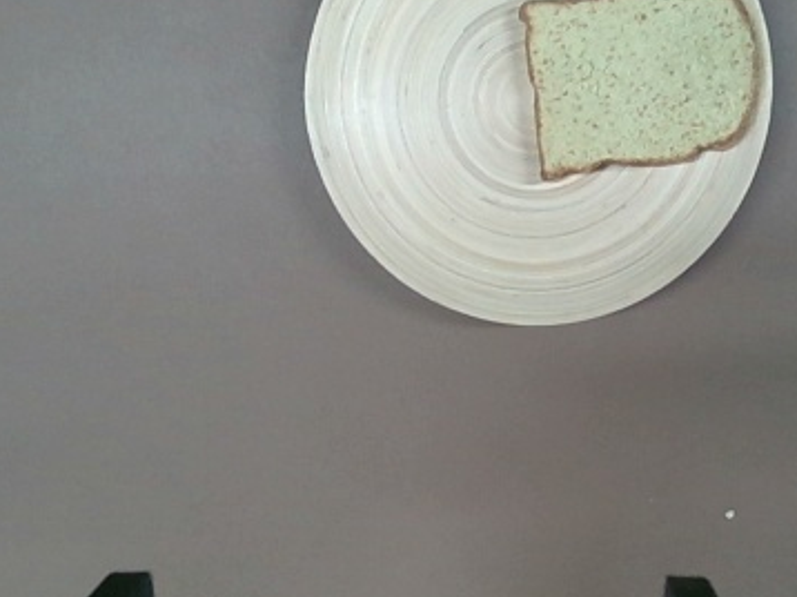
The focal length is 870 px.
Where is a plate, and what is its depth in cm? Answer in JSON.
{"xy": [419, 85], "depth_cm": 58.9}
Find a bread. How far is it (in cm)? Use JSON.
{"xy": [646, 74], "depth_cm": 55.4}
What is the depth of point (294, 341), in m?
0.635
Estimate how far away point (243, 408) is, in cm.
64.4
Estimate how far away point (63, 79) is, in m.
0.608
